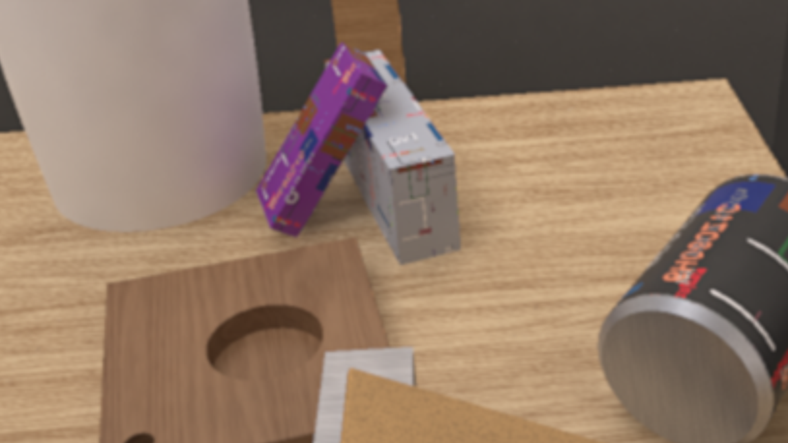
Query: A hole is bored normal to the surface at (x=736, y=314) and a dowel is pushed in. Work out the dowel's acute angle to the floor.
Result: 62 deg
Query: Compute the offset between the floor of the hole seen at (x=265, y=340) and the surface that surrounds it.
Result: 1.5 centimeters
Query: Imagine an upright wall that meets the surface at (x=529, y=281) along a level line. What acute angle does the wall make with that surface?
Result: 90 deg
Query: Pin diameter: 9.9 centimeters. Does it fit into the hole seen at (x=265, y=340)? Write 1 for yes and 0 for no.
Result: 0
